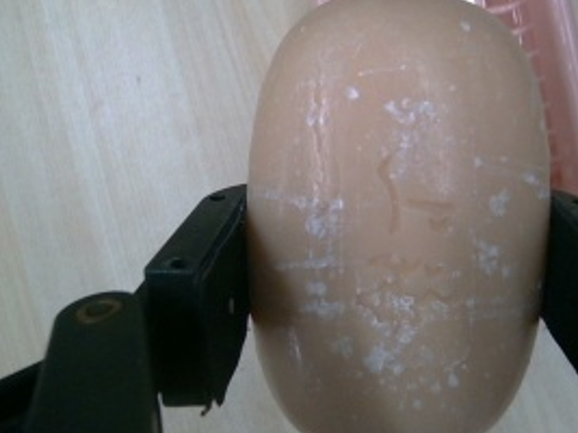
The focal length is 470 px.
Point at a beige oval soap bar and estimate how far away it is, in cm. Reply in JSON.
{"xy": [399, 193], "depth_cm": 6.9}
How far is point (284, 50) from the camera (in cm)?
7.8
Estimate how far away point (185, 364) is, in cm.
6.6
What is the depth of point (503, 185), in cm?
7.1
